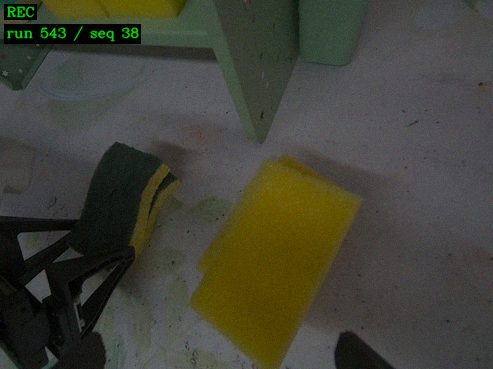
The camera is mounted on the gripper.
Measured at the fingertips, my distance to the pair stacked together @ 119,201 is 18.2 centimetres.
